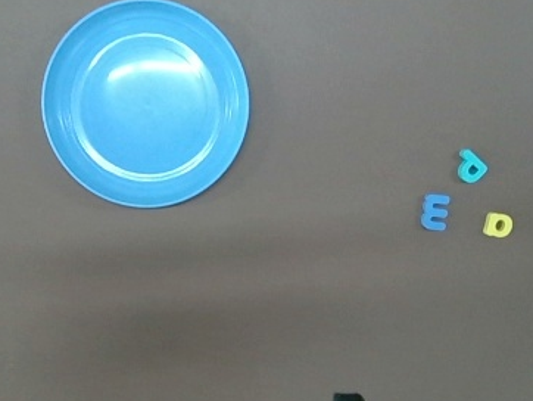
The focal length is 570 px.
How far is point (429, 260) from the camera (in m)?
0.59
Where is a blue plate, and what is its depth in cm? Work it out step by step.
Position in the image: (146, 92)
Opposite edges: (41, 103), (248, 103)
Size in the image = 248 - 41 = 207 px
Actual size: about 19.6 cm
Depth = focal length * actual size / size in the image = 570 * 19.6 / 207 = 54.0 cm
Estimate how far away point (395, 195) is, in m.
0.58
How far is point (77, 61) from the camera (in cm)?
54.9
